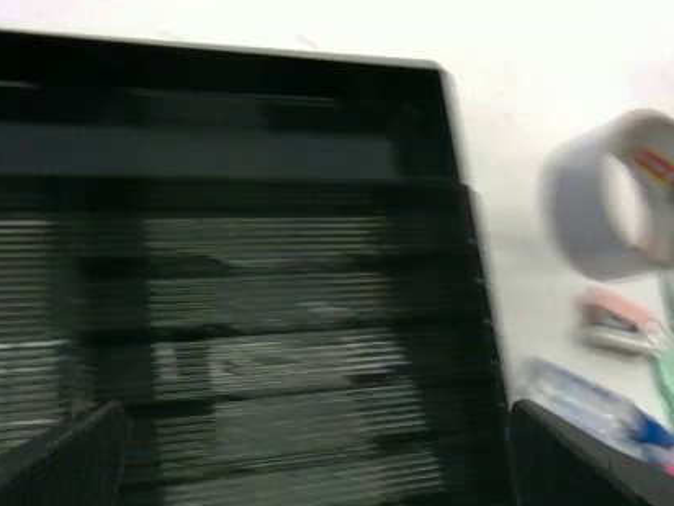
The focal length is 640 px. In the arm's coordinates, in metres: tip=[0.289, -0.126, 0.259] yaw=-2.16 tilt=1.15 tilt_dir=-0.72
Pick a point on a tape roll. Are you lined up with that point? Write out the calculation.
Tape roll: pixel (651, 146)
Going straight down, the gripper lands at: (204, 496)
Offset right in the picture ~ 0.216 m
Offset up in the picture ~ 0.184 m
Picture right, in the arm's axes = (cos(yaw), sin(yaw)) = (cos(-2.16), sin(-2.16)) = (-0.556, -0.831)
Picture up, in the arm's axes = (-sin(yaw), cos(yaw)) = (0.831, -0.556)
Move = offset right * picture right + offset up * picture up = 0.216 * (-0.556, -0.831) + 0.184 * (0.831, -0.556) = (0.033, -0.282) m
Goal = tip + move = (0.289, -0.126) + (0.033, -0.282) = (0.322, -0.408) m
Length of the move = sqrt(0.033**2 + (-0.282)**2) = 0.284 m
Lined up (within 0.02 m)? 0.284 >= 0.02, so no
